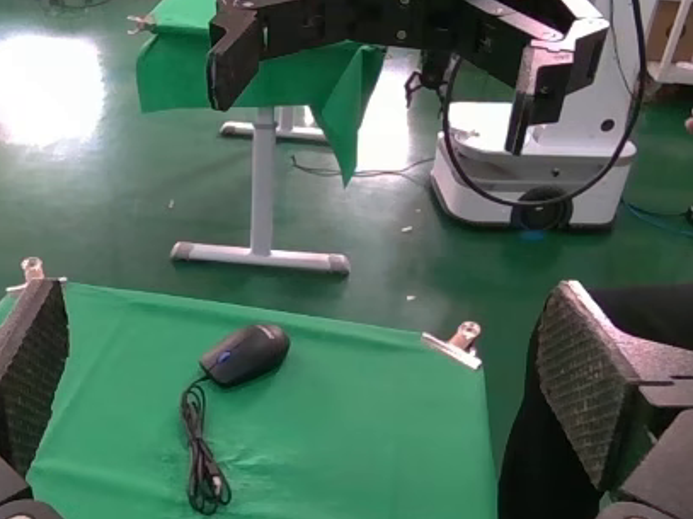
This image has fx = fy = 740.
farther target (the spot at (584, 153), the spot at (169, 135))	the spot at (169, 135)
the spot at (370, 463) distance from lens	2.4ft
the spot at (423, 259) observed depth	7.8ft
the spot at (172, 159) depth (from camera)	9.1ft
